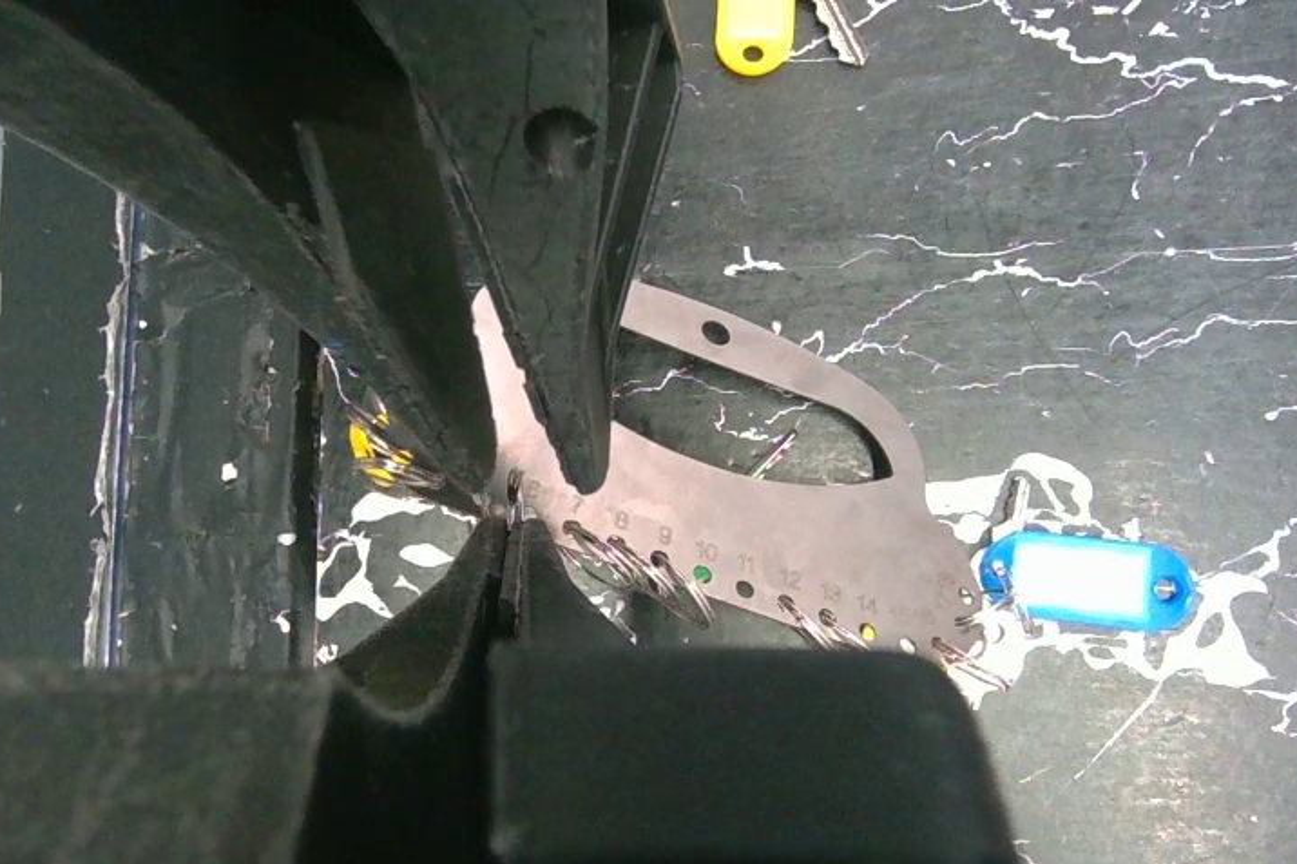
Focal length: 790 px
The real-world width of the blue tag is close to 0.8 inches.
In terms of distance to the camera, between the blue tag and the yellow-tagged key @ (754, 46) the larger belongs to the yellow-tagged key.
